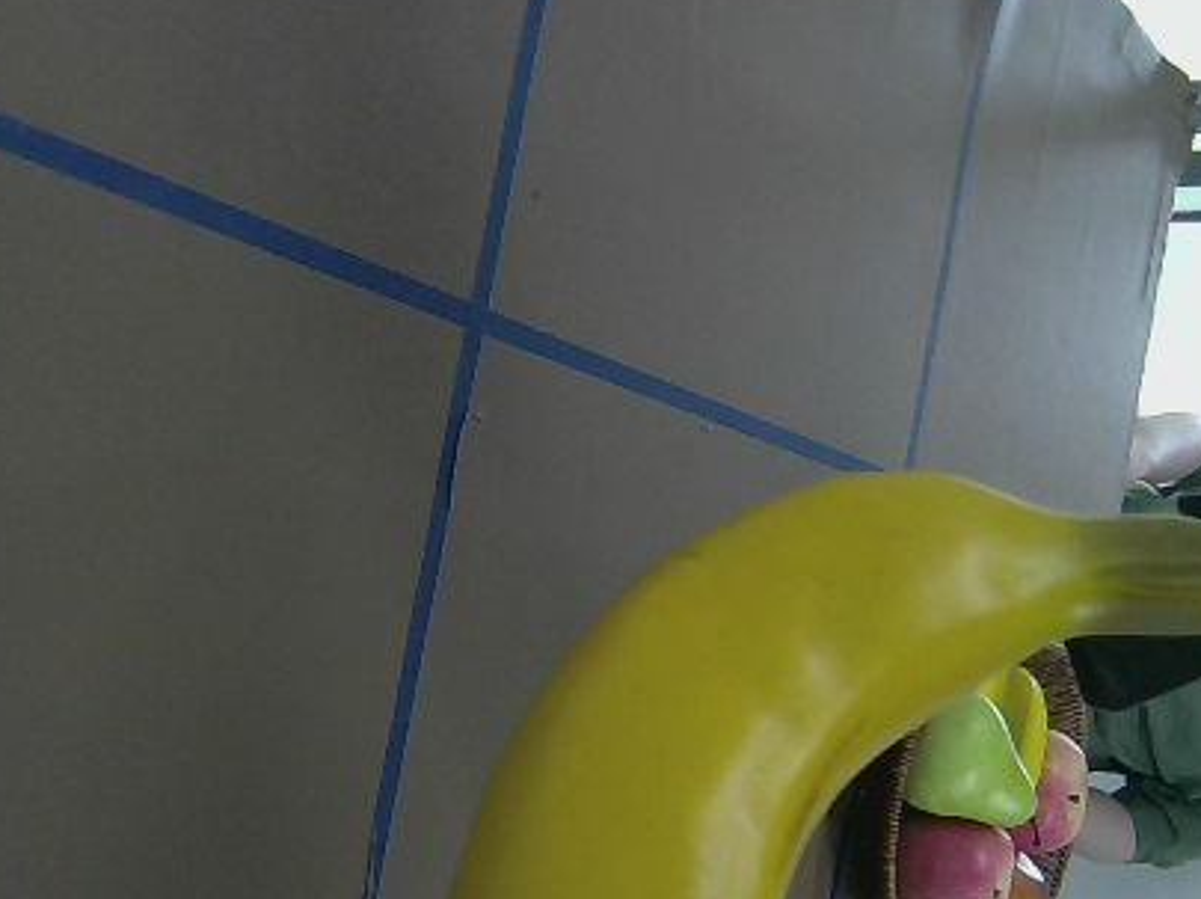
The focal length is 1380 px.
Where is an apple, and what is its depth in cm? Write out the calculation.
Position in the image: (950, 861)
Edge pixels: (896, 873), (1010, 890)
Size in the image = sqrt((1010 - 896)^2 + (890 - 873)^2) = 115 px
Actual size: about 6.8 cm
Depth = focal length * actual size / size in the image = 1380 * 6.8 / 115 = 81.6 cm
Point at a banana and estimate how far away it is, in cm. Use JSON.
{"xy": [674, 766], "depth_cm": 14.9}
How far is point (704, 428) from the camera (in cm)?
67.5
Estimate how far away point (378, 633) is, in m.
0.530
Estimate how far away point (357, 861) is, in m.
0.537
